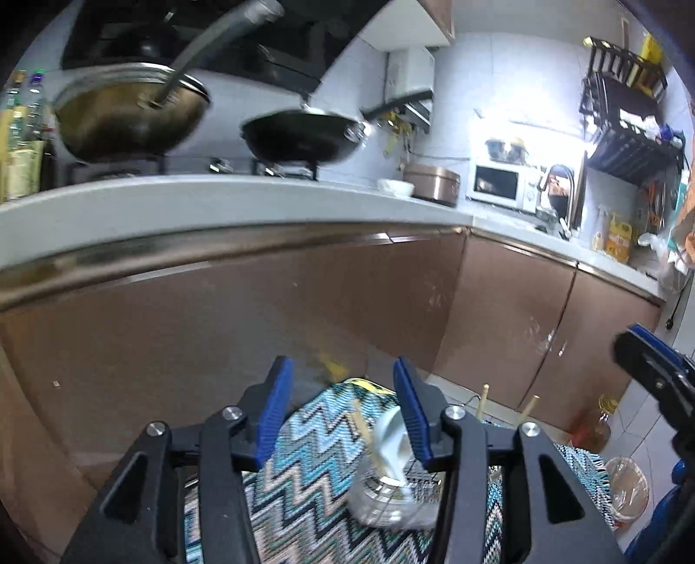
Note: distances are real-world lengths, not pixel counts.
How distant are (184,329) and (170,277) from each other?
0.183 feet

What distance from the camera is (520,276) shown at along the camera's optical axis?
0.823 m

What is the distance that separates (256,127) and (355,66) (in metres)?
0.857

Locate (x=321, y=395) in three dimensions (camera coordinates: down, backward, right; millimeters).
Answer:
(182, -445, -39)

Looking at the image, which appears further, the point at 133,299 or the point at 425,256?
the point at 425,256

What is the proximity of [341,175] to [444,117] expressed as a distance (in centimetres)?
88.2

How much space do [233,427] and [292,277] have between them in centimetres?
25.6

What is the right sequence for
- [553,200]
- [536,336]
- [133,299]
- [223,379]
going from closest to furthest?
[133,299]
[223,379]
[536,336]
[553,200]

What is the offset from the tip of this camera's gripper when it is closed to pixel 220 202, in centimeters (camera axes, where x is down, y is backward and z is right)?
(-11.5, -8.1, -11.1)

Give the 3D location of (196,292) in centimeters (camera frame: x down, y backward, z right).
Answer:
(0.1, -22.5, -14.0)

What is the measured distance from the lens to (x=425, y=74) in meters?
1.098

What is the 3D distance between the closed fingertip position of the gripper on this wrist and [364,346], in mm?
407

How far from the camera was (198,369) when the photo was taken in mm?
248

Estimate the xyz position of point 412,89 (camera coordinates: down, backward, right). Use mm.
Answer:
(-1064, -1063, 359)

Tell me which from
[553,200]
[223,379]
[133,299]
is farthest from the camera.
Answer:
[553,200]

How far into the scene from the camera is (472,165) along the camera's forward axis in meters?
1.296

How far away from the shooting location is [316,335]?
39.4 cm

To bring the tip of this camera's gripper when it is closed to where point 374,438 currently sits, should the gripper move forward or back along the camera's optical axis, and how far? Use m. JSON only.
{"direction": "forward", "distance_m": 0.076}

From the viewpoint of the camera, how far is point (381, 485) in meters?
0.208

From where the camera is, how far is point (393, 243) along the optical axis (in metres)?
0.488

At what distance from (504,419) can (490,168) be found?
1.315 metres

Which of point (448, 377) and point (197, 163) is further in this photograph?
point (448, 377)

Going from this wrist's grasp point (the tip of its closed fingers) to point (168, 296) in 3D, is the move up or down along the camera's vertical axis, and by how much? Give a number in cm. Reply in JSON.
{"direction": "up", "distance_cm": 3.0}

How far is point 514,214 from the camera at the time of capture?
1207 mm

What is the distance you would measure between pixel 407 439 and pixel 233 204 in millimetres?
286

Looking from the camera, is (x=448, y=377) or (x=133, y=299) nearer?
(x=133, y=299)

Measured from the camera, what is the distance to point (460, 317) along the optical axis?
3.335 feet
